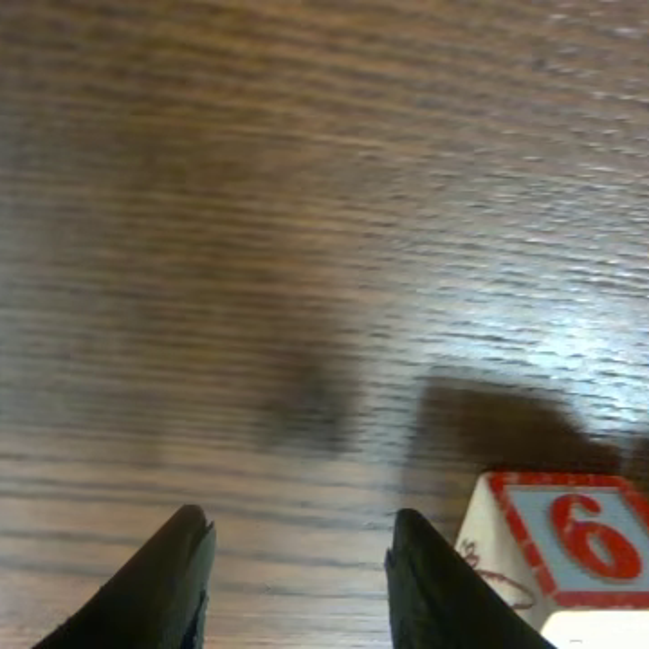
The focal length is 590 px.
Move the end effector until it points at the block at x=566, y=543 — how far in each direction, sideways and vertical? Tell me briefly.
Approximately 4 cm right and 0 cm down.
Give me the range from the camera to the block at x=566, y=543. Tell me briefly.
Looks like 10 cm.
